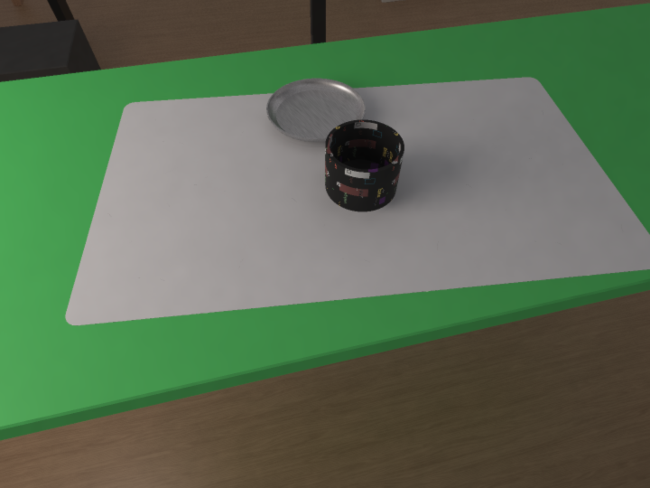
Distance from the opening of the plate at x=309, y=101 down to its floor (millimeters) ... 12 millimetres
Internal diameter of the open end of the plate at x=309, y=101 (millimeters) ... 135 millimetres
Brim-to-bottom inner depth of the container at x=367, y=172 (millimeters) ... 58 millimetres
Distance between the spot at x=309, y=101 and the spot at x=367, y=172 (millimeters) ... 228 millimetres
